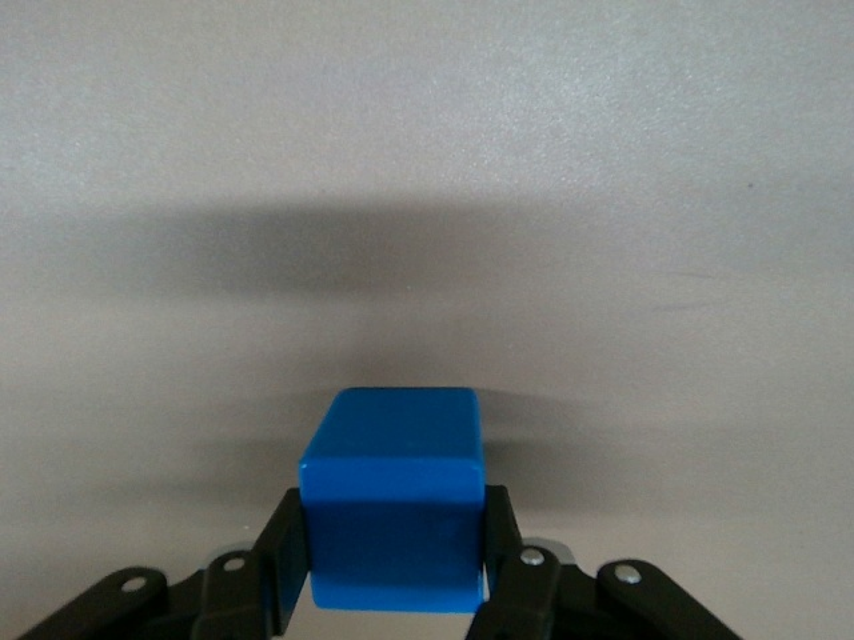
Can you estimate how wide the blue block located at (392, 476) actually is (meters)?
0.049
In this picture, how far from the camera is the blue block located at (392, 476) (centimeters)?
13.8
